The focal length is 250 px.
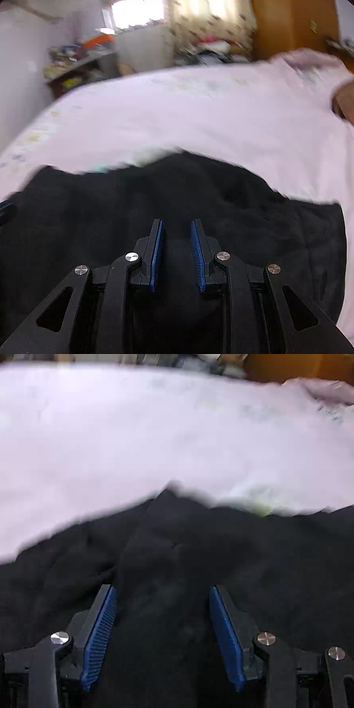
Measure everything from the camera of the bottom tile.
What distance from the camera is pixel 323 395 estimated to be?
873 mm

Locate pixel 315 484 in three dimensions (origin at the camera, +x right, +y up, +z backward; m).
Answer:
(0.249, 0.081, -0.384)

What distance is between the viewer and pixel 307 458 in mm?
452

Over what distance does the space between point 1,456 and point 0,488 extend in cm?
6.7

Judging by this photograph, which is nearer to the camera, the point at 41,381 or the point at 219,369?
the point at 41,381

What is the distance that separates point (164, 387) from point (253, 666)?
68.2 cm

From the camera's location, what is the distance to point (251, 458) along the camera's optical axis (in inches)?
15.23

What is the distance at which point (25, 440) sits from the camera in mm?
277

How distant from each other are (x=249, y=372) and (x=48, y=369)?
141.8 cm

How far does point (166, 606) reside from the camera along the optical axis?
0.127 meters

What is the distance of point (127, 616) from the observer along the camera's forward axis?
121 mm

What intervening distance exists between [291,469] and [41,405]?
0.478m

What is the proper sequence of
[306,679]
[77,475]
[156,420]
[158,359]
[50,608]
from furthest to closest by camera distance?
1. [158,359]
2. [156,420]
3. [77,475]
4. [50,608]
5. [306,679]

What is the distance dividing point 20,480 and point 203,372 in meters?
1.341

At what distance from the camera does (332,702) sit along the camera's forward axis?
0.150 feet

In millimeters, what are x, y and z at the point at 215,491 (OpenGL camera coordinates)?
(47, 49, -296)

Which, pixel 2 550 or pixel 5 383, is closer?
pixel 2 550

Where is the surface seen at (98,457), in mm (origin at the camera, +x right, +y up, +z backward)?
(-97, 91, -285)

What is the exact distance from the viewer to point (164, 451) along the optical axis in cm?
33.3

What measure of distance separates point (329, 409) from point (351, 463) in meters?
0.550

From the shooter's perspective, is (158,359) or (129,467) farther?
(158,359)

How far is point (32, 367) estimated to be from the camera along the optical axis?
1.959 ft

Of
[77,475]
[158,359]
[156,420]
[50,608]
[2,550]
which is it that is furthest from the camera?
[158,359]
